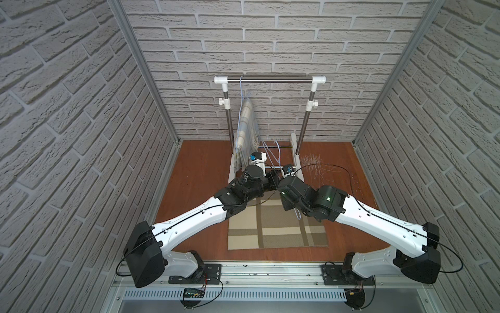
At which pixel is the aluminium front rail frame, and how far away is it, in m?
(298, 287), 0.714 m
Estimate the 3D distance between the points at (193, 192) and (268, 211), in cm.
40.8
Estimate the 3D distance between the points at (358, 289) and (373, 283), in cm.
6.4
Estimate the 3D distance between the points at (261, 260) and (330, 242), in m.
0.317
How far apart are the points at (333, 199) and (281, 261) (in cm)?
47.2
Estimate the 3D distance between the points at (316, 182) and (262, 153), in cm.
49.6
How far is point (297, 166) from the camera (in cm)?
105.2
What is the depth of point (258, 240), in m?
0.834
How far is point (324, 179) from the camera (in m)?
1.053
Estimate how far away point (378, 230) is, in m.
0.432
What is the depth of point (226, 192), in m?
0.565
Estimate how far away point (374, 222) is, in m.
0.436
